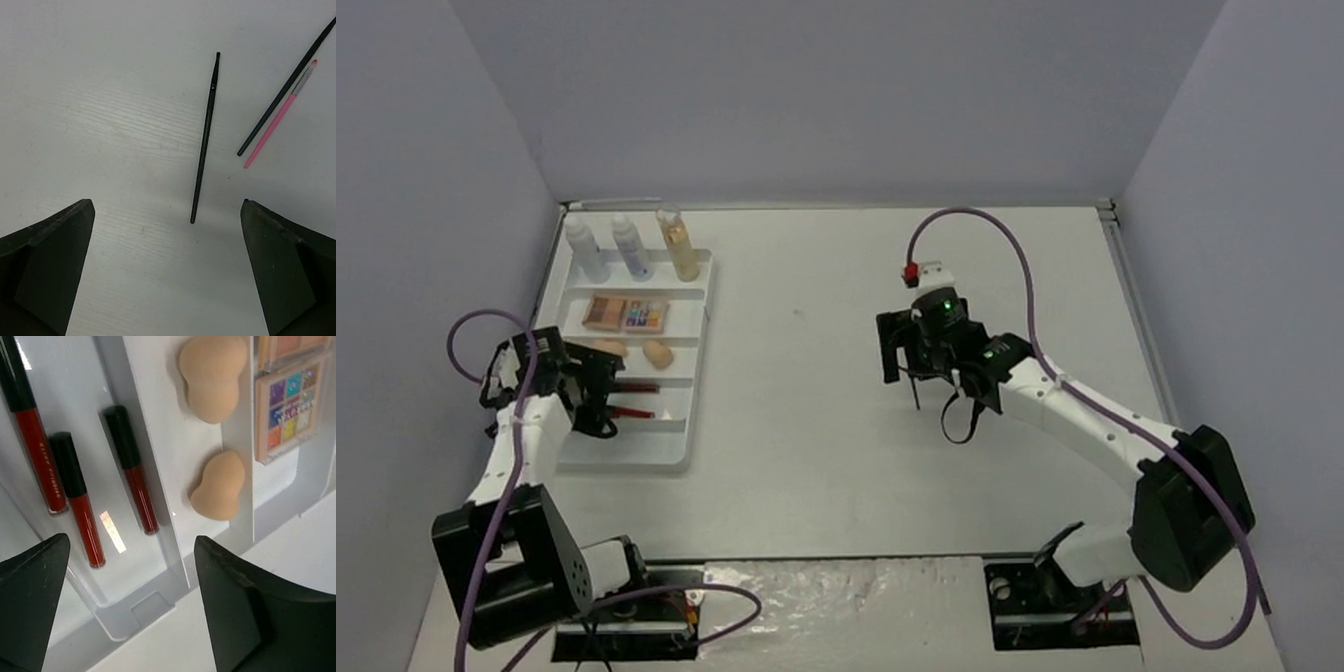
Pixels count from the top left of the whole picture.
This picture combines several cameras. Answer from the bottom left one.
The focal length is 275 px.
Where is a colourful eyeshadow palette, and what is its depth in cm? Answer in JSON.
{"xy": [288, 406], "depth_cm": 22.0}
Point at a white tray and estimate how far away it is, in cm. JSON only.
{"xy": [138, 616], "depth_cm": 24.1}
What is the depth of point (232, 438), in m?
0.216
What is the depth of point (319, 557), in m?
0.483
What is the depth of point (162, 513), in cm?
20.4
